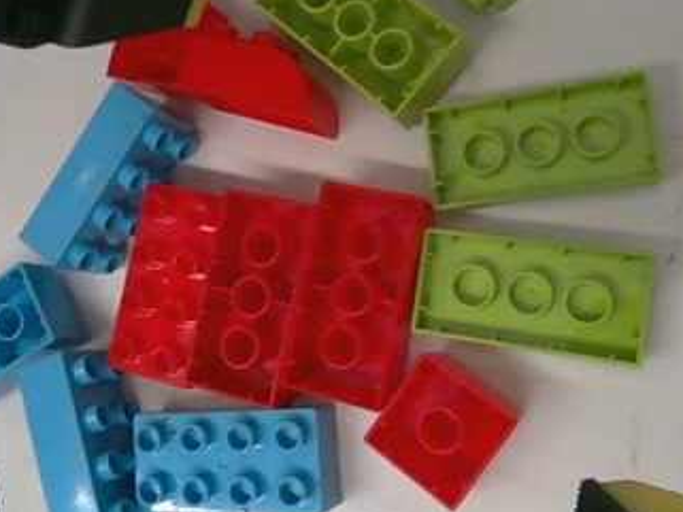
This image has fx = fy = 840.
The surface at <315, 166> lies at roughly 28.0 centimetres from the camera.
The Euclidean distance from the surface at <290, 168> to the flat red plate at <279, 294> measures 4.7 centimetres.
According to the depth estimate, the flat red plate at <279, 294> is 26.0 centimetres from the camera.
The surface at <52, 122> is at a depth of 31.4 centimetres.
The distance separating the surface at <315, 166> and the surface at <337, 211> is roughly 3.0 centimetres.
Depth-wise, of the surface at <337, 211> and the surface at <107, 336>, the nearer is the surface at <337, 211>.
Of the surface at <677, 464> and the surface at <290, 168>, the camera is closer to the surface at <677, 464>.
